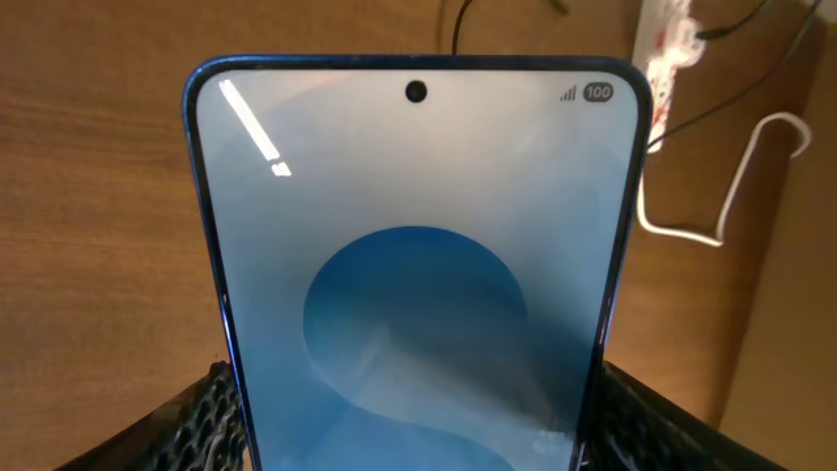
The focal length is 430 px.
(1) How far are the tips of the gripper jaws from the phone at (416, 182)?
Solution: 4.9 centimetres
